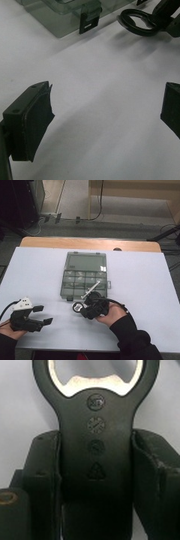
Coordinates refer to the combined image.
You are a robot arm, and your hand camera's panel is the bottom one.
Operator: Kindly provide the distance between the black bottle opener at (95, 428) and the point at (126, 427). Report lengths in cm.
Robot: 1.0 cm
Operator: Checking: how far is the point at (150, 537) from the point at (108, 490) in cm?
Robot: 2.0 cm
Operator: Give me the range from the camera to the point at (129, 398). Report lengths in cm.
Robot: 9.1 cm
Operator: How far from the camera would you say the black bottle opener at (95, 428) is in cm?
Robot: 9.1 cm
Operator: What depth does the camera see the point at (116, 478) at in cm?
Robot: 9.3 cm
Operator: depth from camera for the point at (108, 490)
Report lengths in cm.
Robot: 9.3 cm
